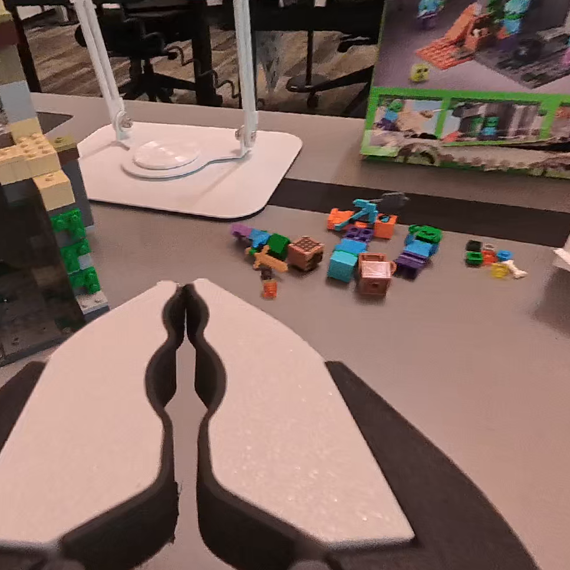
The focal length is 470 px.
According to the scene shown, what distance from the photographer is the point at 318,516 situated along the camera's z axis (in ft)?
0.220

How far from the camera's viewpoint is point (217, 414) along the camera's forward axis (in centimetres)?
8.1

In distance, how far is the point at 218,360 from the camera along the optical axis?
95mm

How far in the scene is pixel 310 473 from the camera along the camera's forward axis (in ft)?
0.241

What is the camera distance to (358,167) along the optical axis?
438mm

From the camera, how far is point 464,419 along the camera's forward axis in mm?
235

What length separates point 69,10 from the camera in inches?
189.15

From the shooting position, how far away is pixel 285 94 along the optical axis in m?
2.716

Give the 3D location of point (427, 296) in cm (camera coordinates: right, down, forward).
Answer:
(7.8, 0.9, 30.4)

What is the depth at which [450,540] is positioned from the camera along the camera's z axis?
0.068 metres

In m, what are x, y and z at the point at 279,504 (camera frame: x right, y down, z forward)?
(-0.001, 0.032, 0.068)

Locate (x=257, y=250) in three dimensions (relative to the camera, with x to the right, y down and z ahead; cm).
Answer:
(-2.2, -2.2, 32.4)
